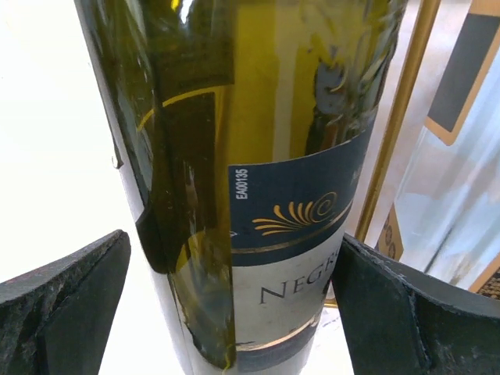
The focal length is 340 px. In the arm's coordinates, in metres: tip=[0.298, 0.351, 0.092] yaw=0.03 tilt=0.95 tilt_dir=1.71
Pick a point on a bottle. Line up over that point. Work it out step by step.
Bottle: pixel (240, 81)
Where the gripper would land: (228, 236)
Gap right in the image ≈ 0.017 m
Gap up in the image ≈ 0.032 m
Image right, in the arm's axes = (cos(yaw), sin(yaw)) = (cos(0.03), sin(0.03)) = (1.000, 0.030)
Image up, in the arm's axes = (-sin(yaw), cos(yaw)) = (-0.030, 1.000)
Move = gap right × image right + gap up × image up = 0.017 × (1.000, 0.030) + 0.032 × (-0.030, 1.000) = (0.016, 0.033) m
Goal = tip + move = (0.298, 0.351) + (0.016, 0.033) = (0.314, 0.384) m
Length of the move = √(0.016² + 0.033²) = 0.037 m
Lined up to begin with (within 0.02 m)? 0.037 ≥ 0.02, so no
